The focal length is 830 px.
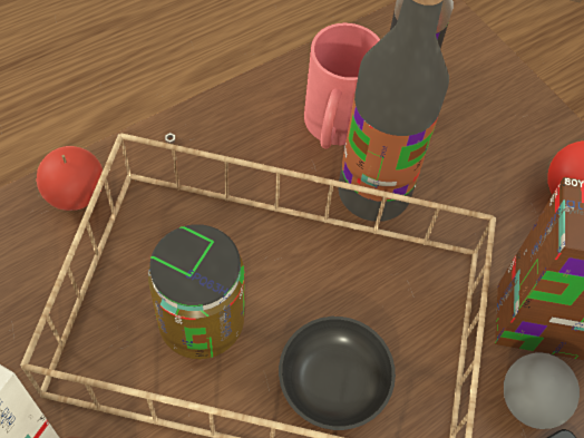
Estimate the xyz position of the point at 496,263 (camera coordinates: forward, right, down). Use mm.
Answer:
(817, 202, 44)

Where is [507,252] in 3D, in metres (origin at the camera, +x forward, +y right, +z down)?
(0.824, 0.215, 0.033)

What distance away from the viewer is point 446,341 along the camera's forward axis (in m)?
0.775

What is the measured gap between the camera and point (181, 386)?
2.441 ft

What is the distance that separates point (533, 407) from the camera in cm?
69.6

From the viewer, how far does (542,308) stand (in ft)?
2.278

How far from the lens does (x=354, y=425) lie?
70.6 cm

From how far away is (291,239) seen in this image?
820mm

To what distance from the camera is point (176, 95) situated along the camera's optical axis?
188.9cm

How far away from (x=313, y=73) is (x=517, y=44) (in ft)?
4.457

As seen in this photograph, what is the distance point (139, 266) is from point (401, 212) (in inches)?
10.32

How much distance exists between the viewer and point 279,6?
2039 mm

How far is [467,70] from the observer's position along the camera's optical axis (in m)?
0.936

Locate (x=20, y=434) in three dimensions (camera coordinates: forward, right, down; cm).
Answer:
(62.3, -19.6, 15.5)
